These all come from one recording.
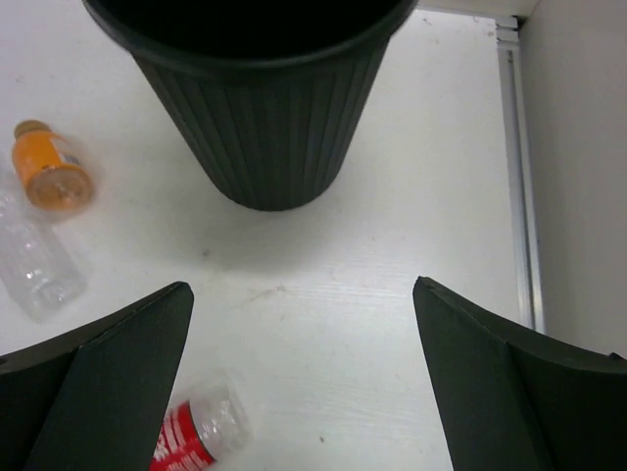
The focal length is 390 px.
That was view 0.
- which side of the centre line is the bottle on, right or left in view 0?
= left
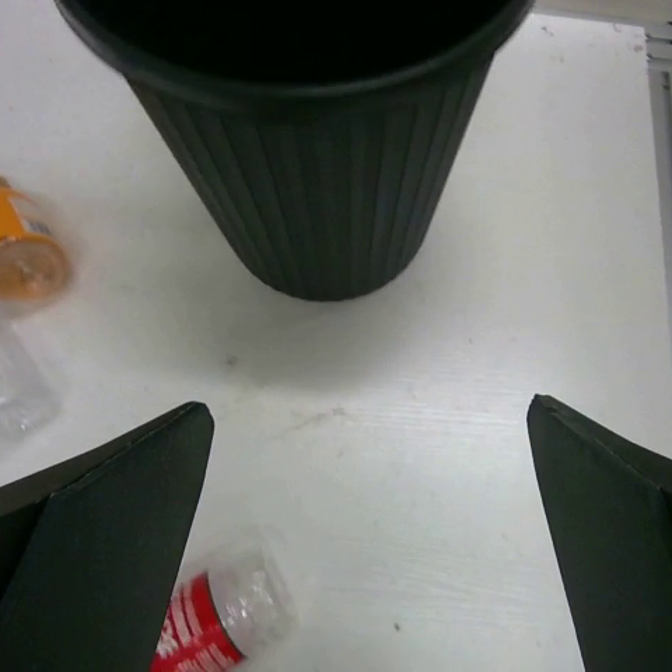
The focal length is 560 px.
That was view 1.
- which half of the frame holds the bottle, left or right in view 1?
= left
